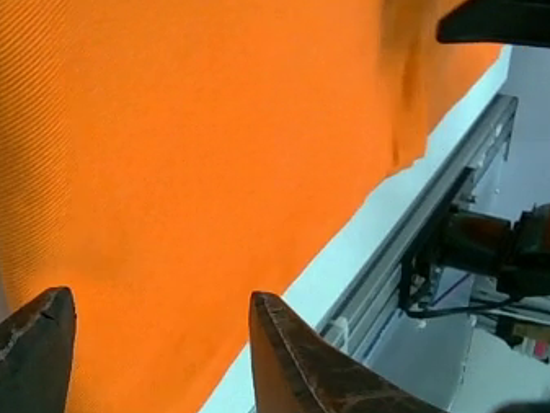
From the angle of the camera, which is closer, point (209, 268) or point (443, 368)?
point (209, 268)

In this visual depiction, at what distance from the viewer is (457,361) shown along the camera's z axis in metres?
1.085

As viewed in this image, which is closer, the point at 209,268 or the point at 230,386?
the point at 209,268

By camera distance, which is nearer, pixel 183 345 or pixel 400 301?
pixel 183 345

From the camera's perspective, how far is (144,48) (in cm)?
20.0

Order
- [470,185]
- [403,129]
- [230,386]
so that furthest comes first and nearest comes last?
1. [470,185]
2. [403,129]
3. [230,386]

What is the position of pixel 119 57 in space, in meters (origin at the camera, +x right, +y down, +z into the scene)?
(-0.047, -0.045, 0.190)

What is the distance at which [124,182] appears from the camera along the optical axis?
20.1 centimetres

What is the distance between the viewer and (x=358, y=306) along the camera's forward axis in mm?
532

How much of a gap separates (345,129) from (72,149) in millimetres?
213

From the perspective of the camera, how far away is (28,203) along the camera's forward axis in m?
0.168

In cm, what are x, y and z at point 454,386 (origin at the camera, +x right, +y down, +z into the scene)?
(30.6, 31.0, 114.2)

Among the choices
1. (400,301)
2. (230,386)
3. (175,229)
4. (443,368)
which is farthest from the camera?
(443,368)

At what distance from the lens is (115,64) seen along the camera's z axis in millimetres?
188

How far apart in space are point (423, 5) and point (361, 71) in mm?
91

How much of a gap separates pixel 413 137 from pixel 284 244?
0.178m

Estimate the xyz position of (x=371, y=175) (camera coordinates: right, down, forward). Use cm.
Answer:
(5.9, -1.9, 41.6)

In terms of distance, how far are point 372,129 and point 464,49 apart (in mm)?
201

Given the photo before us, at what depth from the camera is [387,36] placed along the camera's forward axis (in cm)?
39.2

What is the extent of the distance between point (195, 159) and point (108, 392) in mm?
89

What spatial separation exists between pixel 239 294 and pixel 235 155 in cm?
6.2

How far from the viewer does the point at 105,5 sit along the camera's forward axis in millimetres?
179

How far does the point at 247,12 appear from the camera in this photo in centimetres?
25.3
